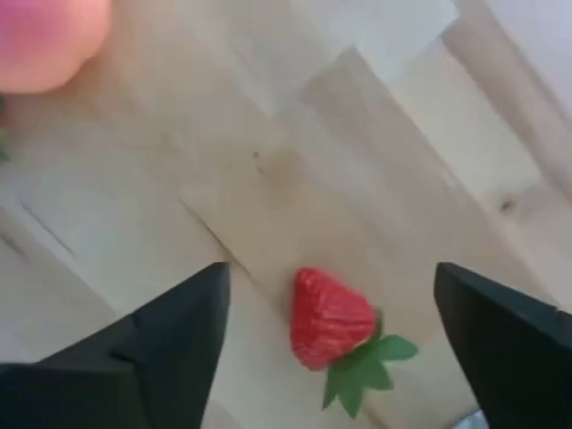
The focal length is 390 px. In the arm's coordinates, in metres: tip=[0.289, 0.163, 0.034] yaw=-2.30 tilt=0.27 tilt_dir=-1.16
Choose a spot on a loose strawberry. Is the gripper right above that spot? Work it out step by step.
Loose strawberry: at (333, 321)
Where the gripper would land: (319, 245)
Error right in the image ≈ 0.002 m
Error up in the image ≈ -0.020 m
Image right, in the arm's axes = (cos(yaw), sin(yaw)) = (cos(-2.30), sin(-2.30)) = (-0.666, -0.746)
Image up, in the arm's axes = (-sin(yaw), cos(yaw)) = (0.746, -0.666)
Move = error right × image right + error up × image up = 0.002 × (-0.666, -0.746) + (-0.020) × (0.746, -0.666) = (-0.016, 0.012) m
Target = tip + move = (0.289, 0.163) + (-0.016, 0.012) = (0.273, 0.175) m
Distance to move = √((-0.016)² + 0.012²) = 0.02000 m
Lined up (within 0.02 m)? 0.02000 ≥ 0.02, so no
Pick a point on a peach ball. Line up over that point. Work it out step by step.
Peach ball: at (16, 43)
Where the gripper would land: (319, 245)
Error right in the image ≈ -0.085 m
Error up in the image ≈ 0.062 m
Image right, in the arm's axes = (cos(yaw), sin(yaw)) = (cos(-2.30), sin(-2.30)) = (-0.666, -0.746)
Image up, in the arm's axes = (-sin(yaw), cos(yaw)) = (0.746, -0.666)
Move = error right × image right + error up × image up = -0.085 × (-0.666, -0.746) + 0.062 × (0.746, -0.666) = (0.103, 0.022) m
Target = tip + move = (0.289, 0.163) + (0.103, 0.022) = (0.392, 0.185) m
Distance to move = √(0.103² + 0.022²) = 0.105 m
Lined up before moving (within 0.02 m)? 0.105 ≥ 0.02, so no
